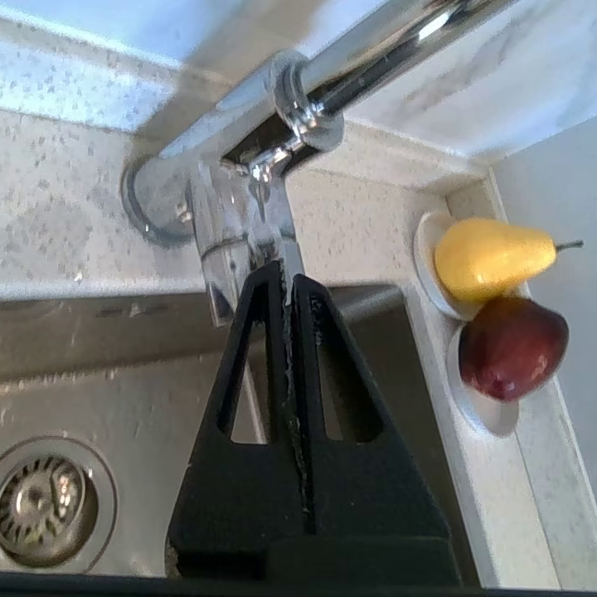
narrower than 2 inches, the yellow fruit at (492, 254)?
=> no
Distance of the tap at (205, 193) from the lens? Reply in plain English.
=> The distance between the lens and the tap at (205, 193) is 9.7 inches.
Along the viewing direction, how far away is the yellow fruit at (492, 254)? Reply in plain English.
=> The yellow fruit at (492, 254) sits 17.4 inches from the camera.
